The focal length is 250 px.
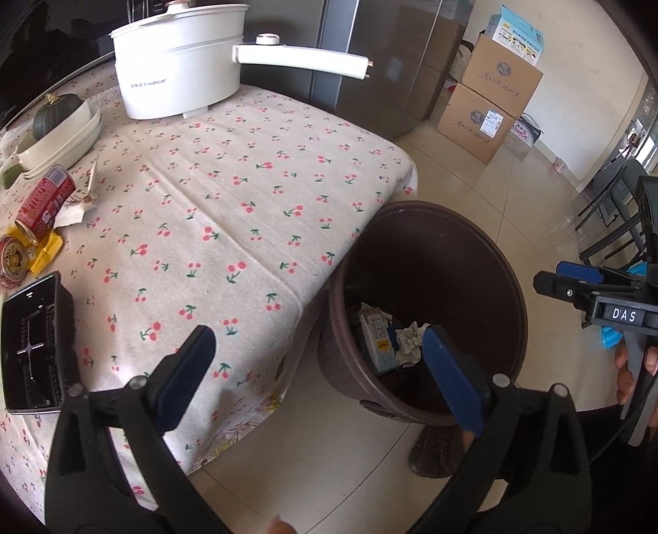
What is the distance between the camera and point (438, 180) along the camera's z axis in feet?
2.668

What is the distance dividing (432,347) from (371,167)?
229 mm

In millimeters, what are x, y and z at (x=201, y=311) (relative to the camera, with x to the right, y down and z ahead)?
(-80, 37, 158)

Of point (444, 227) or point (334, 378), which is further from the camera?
point (334, 378)

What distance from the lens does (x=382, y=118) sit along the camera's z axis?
25.13 inches

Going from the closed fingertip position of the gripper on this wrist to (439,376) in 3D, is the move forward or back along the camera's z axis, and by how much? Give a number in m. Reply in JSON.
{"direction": "back", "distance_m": 0.044}

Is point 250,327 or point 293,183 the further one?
point 293,183

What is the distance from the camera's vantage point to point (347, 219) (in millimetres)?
223

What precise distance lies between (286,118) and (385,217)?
203 millimetres

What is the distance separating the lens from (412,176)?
32.1 centimetres

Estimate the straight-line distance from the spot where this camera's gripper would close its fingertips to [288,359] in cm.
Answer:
19.1

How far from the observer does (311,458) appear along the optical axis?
35.4cm

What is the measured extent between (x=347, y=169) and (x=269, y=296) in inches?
6.76

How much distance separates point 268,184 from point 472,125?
1.181 metres

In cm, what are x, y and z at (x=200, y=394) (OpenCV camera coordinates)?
(-7.3, 8.5, 13.0)

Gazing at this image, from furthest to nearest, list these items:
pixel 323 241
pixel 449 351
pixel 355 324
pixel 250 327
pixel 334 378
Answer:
pixel 355 324
pixel 334 378
pixel 323 241
pixel 250 327
pixel 449 351

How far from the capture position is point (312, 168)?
261mm

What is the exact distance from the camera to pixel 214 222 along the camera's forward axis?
0.655 feet

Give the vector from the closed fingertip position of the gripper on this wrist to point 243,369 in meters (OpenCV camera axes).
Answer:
(-0.048, 0.038, 0.018)

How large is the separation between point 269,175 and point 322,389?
382 millimetres

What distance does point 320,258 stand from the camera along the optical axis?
196 mm

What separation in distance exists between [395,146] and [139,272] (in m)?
0.341

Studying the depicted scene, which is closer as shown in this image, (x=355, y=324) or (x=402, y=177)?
(x=402, y=177)

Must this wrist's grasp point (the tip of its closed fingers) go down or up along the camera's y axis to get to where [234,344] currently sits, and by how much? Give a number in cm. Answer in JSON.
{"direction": "down", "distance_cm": 2.1}

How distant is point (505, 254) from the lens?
691 mm

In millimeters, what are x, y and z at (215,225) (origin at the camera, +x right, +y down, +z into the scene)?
(-85, -28, 198)

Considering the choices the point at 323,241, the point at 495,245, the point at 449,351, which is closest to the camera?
the point at 449,351
